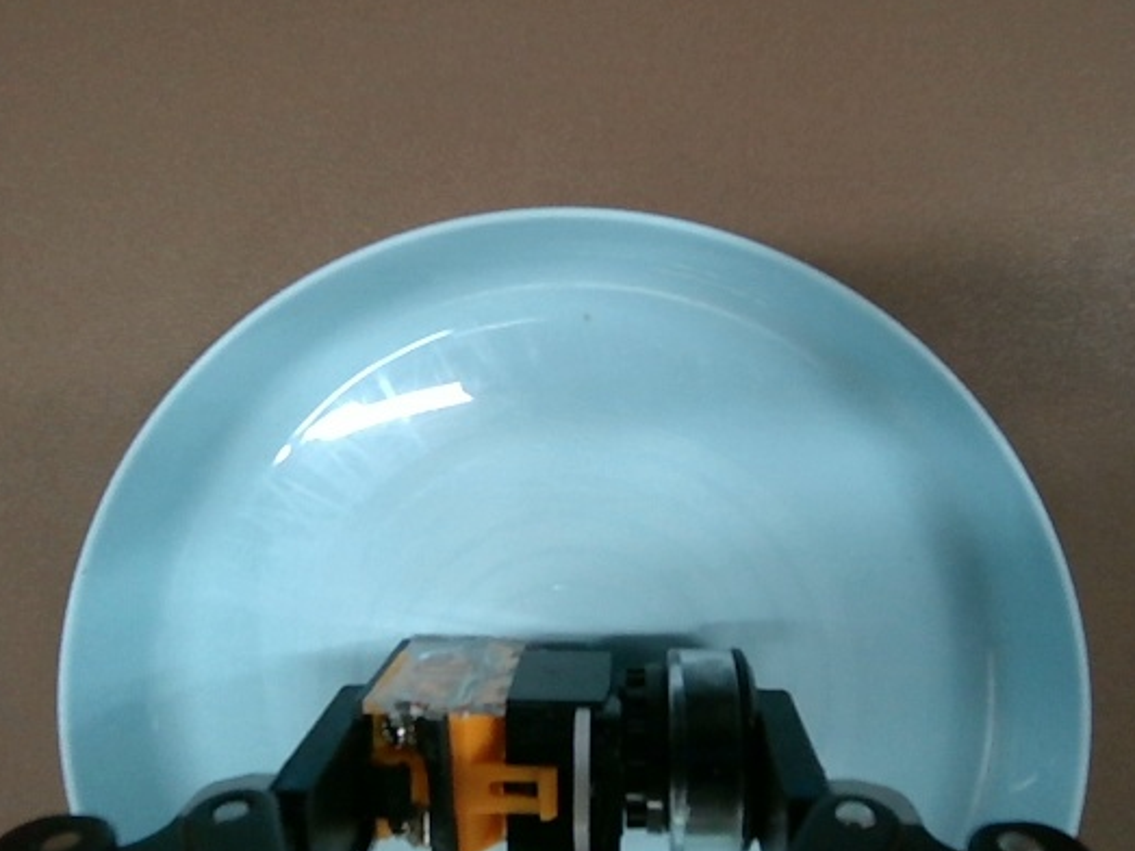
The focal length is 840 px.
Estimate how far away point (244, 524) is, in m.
0.159
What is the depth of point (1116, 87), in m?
0.158
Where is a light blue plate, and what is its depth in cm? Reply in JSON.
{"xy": [558, 420], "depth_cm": 15.8}
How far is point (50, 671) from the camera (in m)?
0.171
